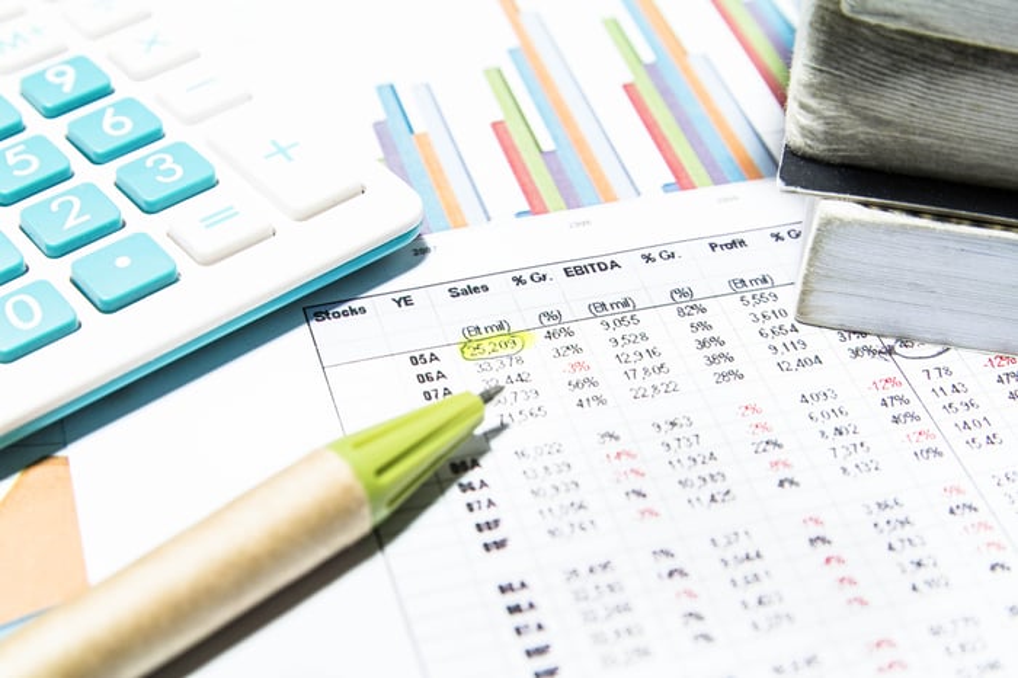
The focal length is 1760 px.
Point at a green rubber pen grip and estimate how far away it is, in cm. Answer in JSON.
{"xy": [407, 448], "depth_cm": 24.3}
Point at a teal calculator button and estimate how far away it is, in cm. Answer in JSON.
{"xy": [124, 272], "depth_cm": 26.6}
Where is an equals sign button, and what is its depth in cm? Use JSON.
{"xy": [220, 233], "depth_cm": 27.2}
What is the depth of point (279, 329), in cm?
27.6
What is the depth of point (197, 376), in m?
0.270
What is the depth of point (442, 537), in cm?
24.9
